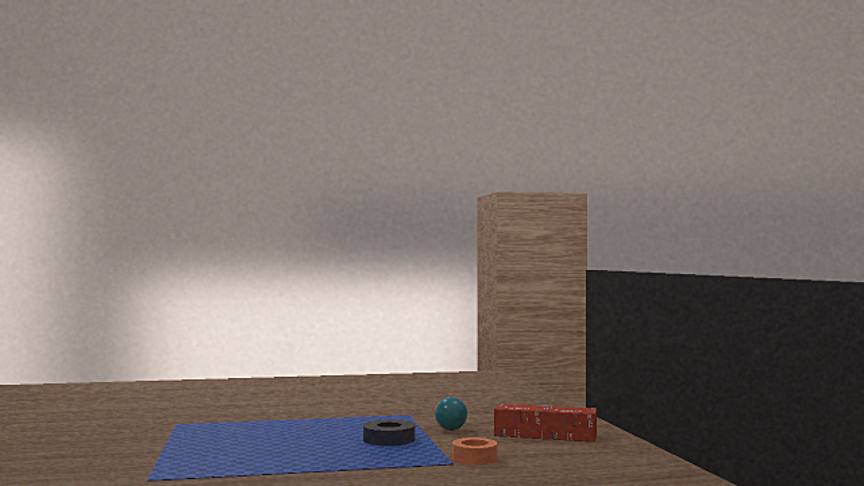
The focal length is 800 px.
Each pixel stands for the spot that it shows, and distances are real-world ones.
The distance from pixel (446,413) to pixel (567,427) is 160 mm.
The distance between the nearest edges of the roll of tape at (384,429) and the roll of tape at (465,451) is 79 mm.
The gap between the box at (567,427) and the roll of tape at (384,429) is 105 mm.
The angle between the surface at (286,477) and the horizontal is 1°.
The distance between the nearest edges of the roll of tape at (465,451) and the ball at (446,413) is 108 mm.
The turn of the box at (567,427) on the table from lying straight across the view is 15°.
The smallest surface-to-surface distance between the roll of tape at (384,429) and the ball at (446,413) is 47 mm.
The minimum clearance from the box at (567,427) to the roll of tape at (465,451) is 96 mm.
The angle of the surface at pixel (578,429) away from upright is 0°.
